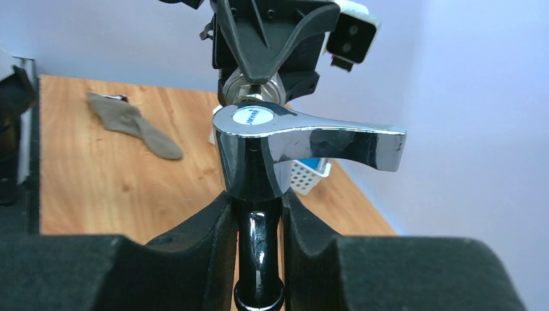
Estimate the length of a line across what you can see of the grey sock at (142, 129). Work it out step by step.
Real size ≈ 20.7 cm
Edge pixels: (89, 101), (180, 149)
Size in the image = √((180 - 89)² + (149 - 101)²) = 103 px
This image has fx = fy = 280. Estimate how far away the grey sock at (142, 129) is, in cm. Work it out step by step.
Depth = focal length × real size / size in the image = 280 × 20.7 / 103 = 56.3 cm
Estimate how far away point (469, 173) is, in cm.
60.1
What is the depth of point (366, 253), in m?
0.033
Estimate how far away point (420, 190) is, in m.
0.679
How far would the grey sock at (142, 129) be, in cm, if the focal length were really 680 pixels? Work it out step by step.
Depth = focal length × real size / size in the image = 680 × 20.7 / 103 = 136.7 cm
